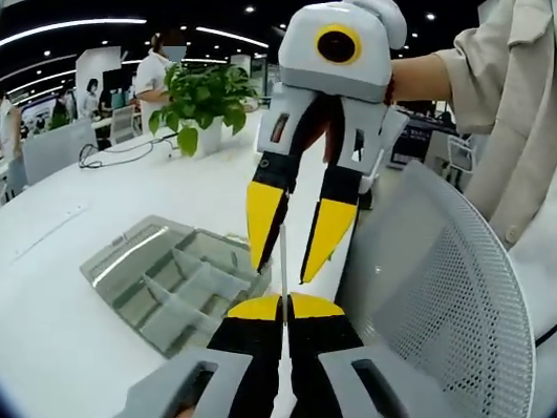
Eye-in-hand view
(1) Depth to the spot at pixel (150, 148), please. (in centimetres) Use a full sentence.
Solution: The distance between the lens and the spot at pixel (150, 148) is 79.1 centimetres.
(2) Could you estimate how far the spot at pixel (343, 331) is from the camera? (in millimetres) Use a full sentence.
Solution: In camera coordinates, the spot at pixel (343, 331) has a depth of 71 millimetres.
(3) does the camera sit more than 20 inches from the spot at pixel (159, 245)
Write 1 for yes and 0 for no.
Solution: 0
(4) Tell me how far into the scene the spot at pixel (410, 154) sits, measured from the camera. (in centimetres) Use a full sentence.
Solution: The spot at pixel (410, 154) has a depth from the camera of 252.8 centimetres.
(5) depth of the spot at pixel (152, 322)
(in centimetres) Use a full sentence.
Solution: The range from the camera to the spot at pixel (152, 322) is 19.8 centimetres.
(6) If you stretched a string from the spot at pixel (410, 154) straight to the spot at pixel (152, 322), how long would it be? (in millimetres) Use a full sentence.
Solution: The 3D distance between the spot at pixel (410, 154) and the spot at pixel (152, 322) comes to 3133 millimetres.
